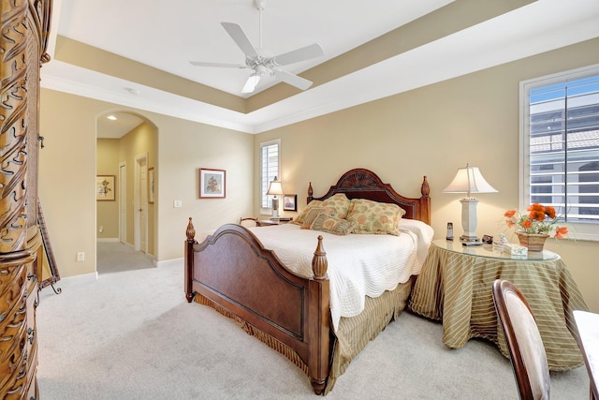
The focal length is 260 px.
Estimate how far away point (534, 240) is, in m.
2.121
